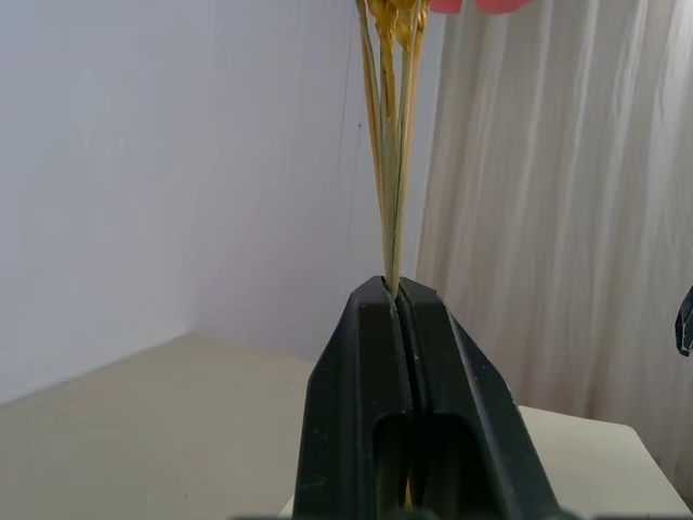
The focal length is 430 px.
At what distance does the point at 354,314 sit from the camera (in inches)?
2.94

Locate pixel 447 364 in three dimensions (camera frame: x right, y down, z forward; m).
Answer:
(0.015, 0.015, 0.064)

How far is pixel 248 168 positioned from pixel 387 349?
827 mm

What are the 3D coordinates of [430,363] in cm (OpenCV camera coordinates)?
(1.2, 1.5, 6.4)

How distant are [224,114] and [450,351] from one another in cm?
80.7

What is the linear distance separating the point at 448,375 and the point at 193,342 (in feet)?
2.67

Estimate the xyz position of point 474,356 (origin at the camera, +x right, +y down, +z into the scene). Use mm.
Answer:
(20, 15, 66)

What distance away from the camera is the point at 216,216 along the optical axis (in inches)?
31.52

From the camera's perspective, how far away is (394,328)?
2.80 inches

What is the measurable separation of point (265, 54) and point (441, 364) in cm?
89.8

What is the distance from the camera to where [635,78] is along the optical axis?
1.28 metres

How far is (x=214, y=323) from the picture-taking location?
0.84 meters

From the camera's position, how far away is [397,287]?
0.08 metres

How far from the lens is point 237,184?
82.8 centimetres

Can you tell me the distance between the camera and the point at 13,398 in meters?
0.54

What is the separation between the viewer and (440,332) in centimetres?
7.0
